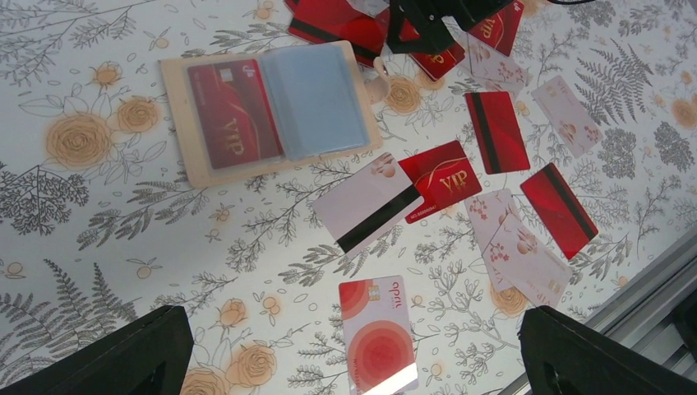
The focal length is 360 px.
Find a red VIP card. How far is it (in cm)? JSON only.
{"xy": [232, 112], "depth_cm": 27.6}
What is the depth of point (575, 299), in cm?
33.0
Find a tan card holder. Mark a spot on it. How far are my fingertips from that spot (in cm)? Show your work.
Where the fingertips would meet: at (356, 325), depth ~ 9.5 cm
Tan card holder: at (177, 123), depth ~ 26.4 cm
Forward = object depth - fingertip depth = 26.4 - 9.5 = 16.9 cm
Right of the fingertips ~ -13.1 cm
Down from the fingertips ~ -8.9 cm
Total distance = sqrt(forward**2 + right**2 + down**2) = sqrt(16.9**2 + (-13.1)**2 + (-8.9)**2) = 23.2 cm
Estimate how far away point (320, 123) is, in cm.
29.1
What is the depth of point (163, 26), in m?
0.285
